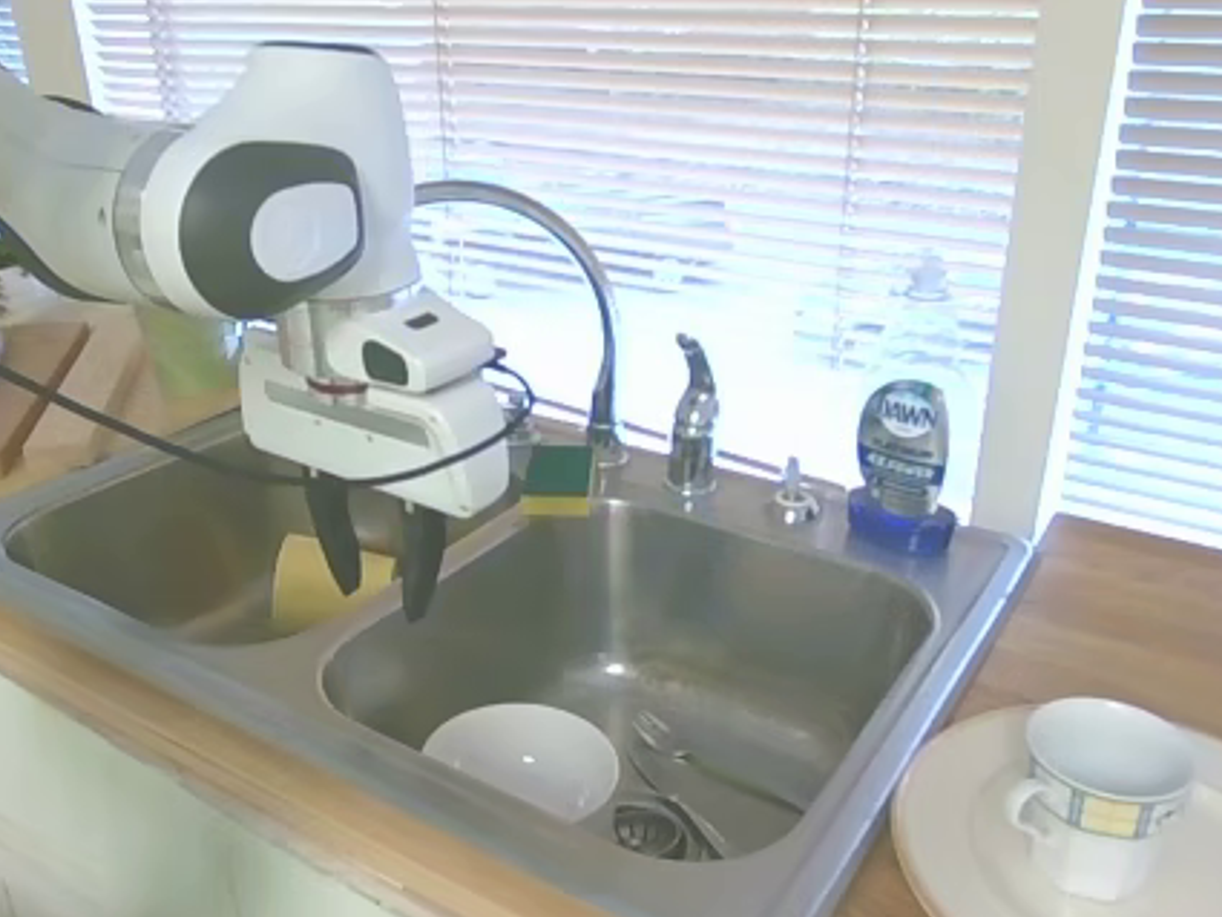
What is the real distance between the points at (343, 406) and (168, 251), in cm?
17.5
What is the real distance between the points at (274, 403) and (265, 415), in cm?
1.5
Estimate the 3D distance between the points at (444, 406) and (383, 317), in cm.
6.1
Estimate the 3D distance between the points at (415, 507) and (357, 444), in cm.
5.2
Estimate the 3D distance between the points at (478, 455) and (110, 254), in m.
0.216
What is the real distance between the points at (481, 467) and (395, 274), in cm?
11.8
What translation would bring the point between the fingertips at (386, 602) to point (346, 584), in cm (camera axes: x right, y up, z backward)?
-3.0, 1.0, -1.4
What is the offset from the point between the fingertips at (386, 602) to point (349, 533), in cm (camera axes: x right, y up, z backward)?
-2.6, 4.6, -0.3
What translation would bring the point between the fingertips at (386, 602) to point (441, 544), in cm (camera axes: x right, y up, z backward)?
4.2, 4.1, 4.8
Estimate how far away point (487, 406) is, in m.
0.637
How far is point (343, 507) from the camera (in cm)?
74.4
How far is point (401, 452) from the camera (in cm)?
65.4
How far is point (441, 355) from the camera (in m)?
0.615
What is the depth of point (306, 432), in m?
0.704
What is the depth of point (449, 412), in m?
0.618
